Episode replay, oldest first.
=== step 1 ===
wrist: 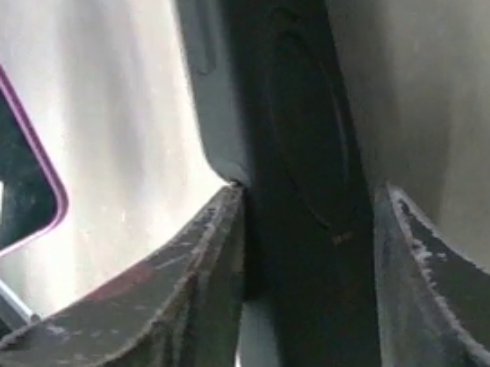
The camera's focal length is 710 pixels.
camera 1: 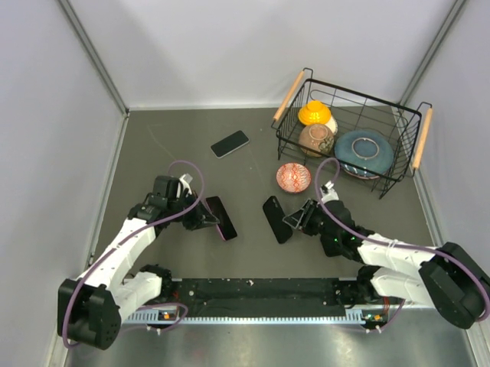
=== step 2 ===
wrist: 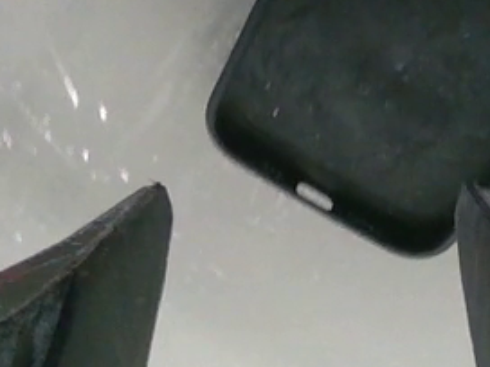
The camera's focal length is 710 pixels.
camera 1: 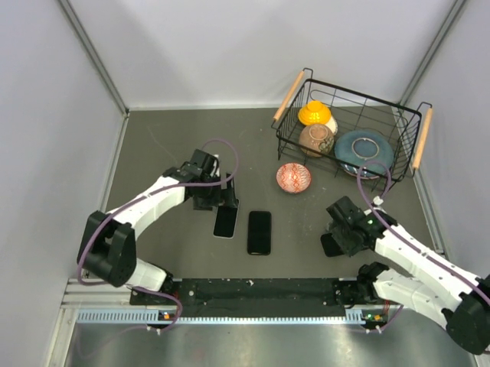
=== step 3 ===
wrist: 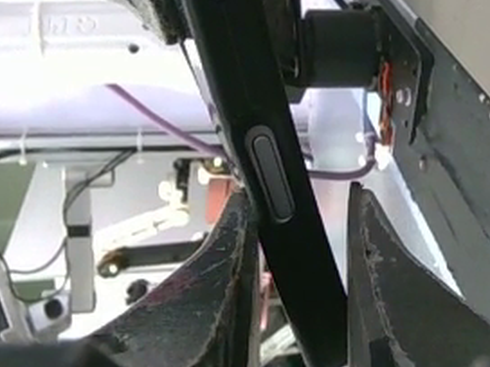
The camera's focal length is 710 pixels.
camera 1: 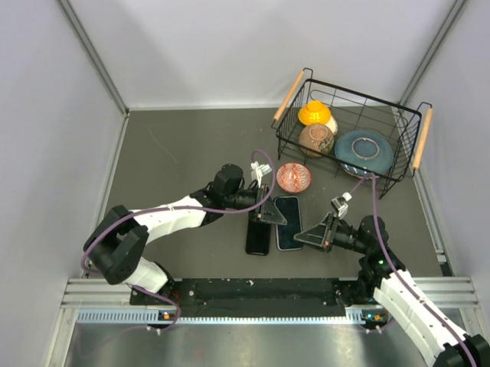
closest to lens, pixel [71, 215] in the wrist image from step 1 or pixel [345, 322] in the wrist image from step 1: pixel [345, 322] in the wrist image from step 1
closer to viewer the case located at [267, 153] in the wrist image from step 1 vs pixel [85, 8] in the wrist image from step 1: the case located at [267, 153] in the wrist image from step 1
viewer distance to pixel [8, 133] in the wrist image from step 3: 89.7 cm
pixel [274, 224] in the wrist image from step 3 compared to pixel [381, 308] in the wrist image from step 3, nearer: pixel [381, 308] in the wrist image from step 3
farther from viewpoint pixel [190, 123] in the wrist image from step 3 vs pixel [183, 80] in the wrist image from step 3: pixel [190, 123] in the wrist image from step 3
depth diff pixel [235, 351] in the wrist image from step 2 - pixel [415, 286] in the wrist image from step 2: 4.5 cm
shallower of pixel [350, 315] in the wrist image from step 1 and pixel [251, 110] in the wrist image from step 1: pixel [251, 110] in the wrist image from step 1
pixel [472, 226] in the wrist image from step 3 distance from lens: 39.2 cm
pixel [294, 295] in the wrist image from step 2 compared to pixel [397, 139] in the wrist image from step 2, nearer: pixel [397, 139] in the wrist image from step 2
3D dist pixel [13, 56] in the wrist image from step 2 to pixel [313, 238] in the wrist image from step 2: 10.5 cm
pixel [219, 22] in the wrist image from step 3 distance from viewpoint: 10.7 cm
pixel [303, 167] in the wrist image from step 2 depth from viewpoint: 19.3 cm
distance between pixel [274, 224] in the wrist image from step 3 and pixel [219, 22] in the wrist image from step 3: 3.8 cm
